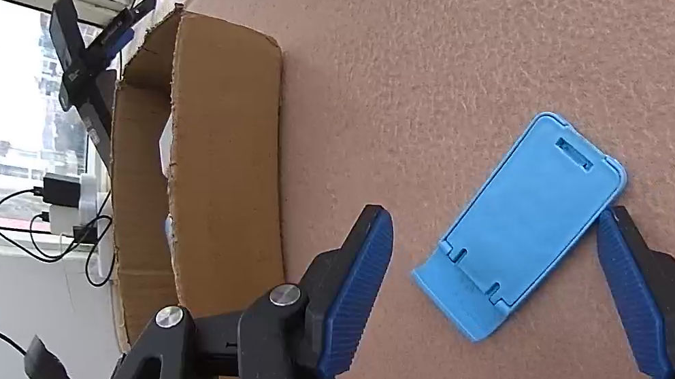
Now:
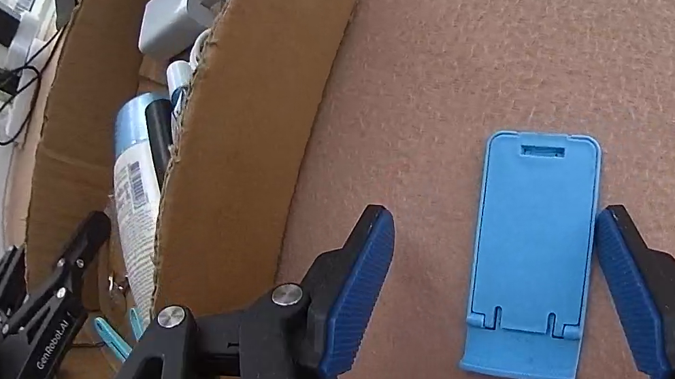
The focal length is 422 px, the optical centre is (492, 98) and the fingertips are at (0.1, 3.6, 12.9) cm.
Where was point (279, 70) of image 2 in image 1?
[230, 163]
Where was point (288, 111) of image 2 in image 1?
[249, 188]
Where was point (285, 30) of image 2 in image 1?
[222, 135]
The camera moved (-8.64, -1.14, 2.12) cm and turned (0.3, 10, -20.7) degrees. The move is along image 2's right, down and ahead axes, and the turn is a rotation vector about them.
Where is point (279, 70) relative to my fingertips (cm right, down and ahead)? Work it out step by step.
Match in image 1: (230, 163)
Lens distortion: too large to triangulate
Estimated depth ~ 12.4 cm
Right of the camera ~ -6.9 cm
Down from the camera ~ -0.9 cm
Offset = (right, down, depth) - fingertips = (-6.9, -0.9, 12.4) - (0.1, 3.6, 12.9) = (-7.0, -4.5, -0.5) cm
Is that point where the fingertips would close? no
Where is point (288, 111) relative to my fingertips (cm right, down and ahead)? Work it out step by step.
Match in image 1: (249, 188)
Lens distortion: too large to triangulate
Estimated depth ~ 13.3 cm
Right of the camera ~ -7.0 cm
Down from the camera ~ 0.5 cm
Offset = (right, down, depth) - fingertips = (-7.0, 0.5, 13.3) - (0.1, 3.6, 12.9) = (-7.1, -3.1, 0.4) cm
Is that point where the fingertips would close? no
